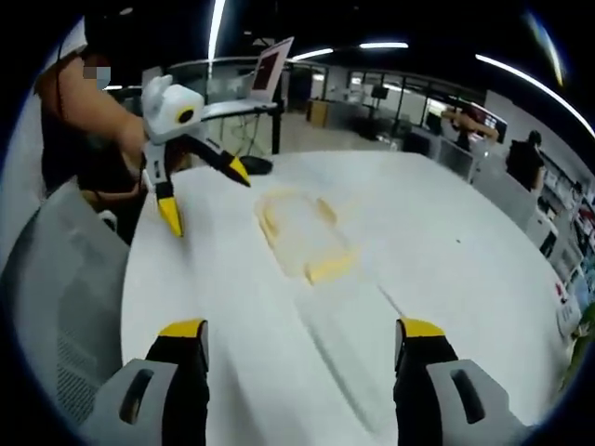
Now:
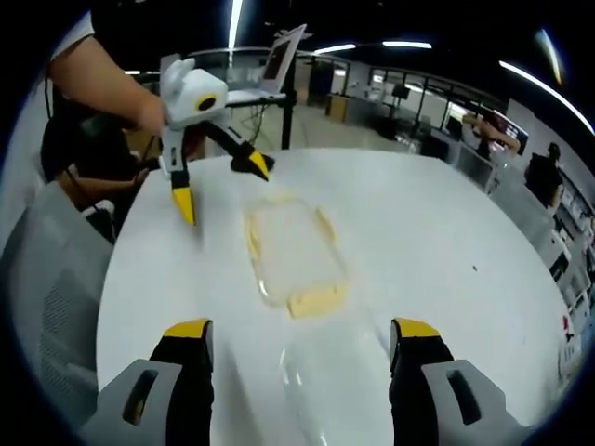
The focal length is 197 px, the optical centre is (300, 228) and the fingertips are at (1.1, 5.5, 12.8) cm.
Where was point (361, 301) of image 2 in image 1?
[366, 270]
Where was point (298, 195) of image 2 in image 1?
[300, 189]
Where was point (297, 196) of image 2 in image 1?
[299, 190]
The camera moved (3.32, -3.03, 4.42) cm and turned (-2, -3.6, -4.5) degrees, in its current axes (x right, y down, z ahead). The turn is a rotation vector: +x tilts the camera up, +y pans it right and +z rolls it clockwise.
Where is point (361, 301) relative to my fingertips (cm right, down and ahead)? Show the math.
Match in image 1: (366, 270)
Lens distortion: too large to triangulate
Estimated depth: about 20.8 cm
Right of the camera: about 7.0 cm
Down from the camera: about 8.4 cm
Offset = (right, down, depth) - fingertips = (7.0, 8.4, 20.8) - (1.1, 5.5, 12.8) = (5.9, 2.9, 8.0) cm
Would closing now pinch that exact spot? no
